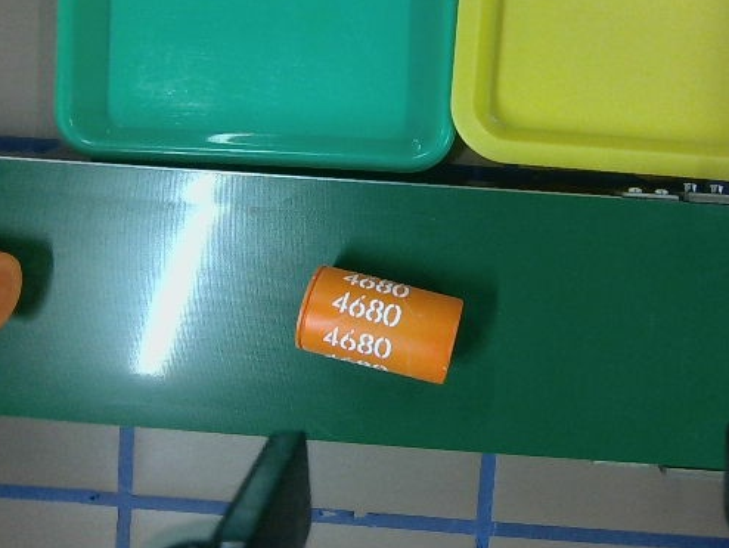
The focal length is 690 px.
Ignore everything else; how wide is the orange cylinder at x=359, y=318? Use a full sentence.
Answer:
The span of the orange cylinder at x=359, y=318 from edge to edge is 1.8 inches.
